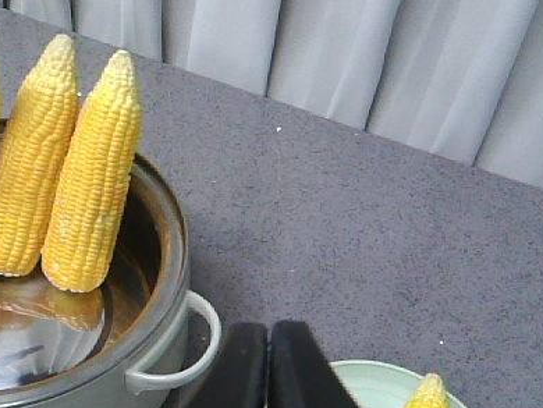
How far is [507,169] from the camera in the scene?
78.2 cm

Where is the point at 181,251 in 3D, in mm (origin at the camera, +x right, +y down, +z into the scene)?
(-60, 32, 460)

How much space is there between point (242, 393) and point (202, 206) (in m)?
0.592

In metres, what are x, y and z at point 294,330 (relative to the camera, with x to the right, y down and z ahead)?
(0.004, 0.021, 0.113)

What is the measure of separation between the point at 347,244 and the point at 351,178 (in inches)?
3.71

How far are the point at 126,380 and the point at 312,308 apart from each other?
0.238 m

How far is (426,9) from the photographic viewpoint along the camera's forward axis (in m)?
0.694

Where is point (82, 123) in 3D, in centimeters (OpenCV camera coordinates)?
(-12.8, -5.5, 46.8)

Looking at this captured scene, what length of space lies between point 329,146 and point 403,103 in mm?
97

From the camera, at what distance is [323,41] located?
0.758 metres

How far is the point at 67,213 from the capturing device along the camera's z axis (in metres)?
0.480

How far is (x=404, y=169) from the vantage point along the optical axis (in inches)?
30.17

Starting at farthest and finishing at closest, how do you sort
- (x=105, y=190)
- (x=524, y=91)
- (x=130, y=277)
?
(x=524, y=91) → (x=130, y=277) → (x=105, y=190)

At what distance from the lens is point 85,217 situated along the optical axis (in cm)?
47.7

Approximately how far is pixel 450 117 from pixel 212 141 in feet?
0.855

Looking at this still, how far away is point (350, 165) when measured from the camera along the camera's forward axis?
756mm

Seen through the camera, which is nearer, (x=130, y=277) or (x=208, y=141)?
(x=130, y=277)

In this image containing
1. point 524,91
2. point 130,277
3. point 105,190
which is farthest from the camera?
point 524,91

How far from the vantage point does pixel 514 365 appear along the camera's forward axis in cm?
60.6

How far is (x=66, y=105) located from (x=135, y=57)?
0.368 meters

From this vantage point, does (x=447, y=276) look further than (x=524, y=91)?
No

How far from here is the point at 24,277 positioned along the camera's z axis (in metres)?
0.513

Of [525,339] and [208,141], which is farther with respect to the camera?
[208,141]
